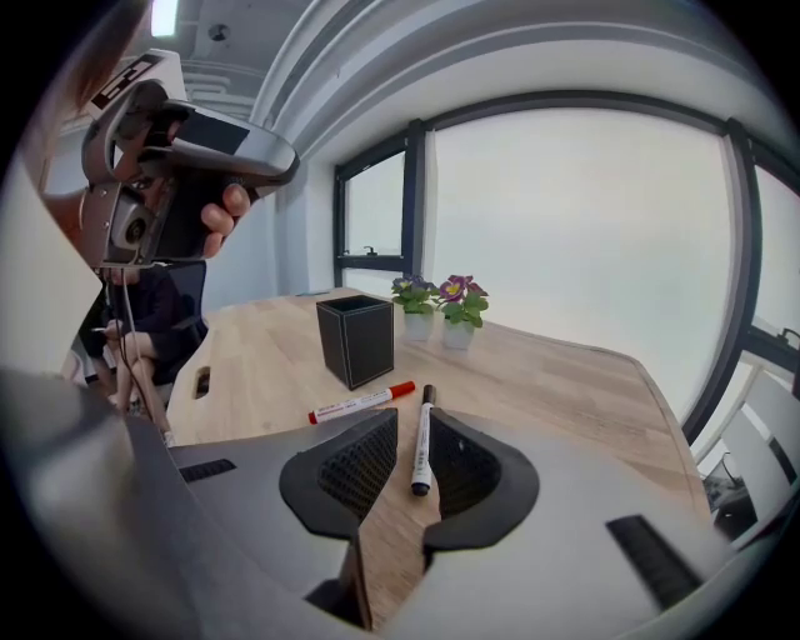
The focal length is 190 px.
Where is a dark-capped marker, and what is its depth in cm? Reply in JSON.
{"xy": [421, 440], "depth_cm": 17.0}
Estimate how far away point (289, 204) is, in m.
1.63
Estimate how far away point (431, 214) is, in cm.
100.9
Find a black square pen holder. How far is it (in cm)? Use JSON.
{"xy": [356, 341], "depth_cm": 24.4}
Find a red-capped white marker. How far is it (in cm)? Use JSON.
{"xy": [361, 404], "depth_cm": 21.7}
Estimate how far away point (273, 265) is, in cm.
188.1
